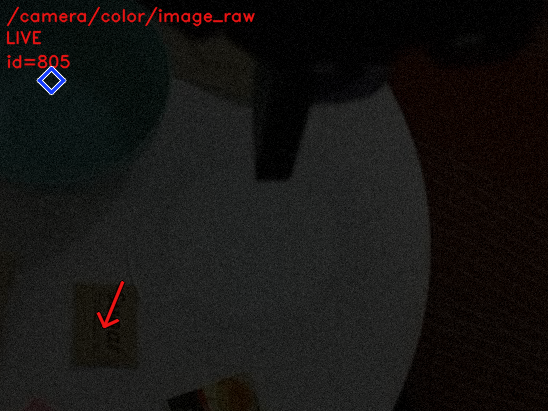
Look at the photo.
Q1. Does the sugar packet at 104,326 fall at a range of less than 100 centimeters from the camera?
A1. Yes

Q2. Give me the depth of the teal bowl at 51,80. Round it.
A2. 62 centimeters

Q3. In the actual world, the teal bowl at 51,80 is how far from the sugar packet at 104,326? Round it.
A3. 21 centimeters

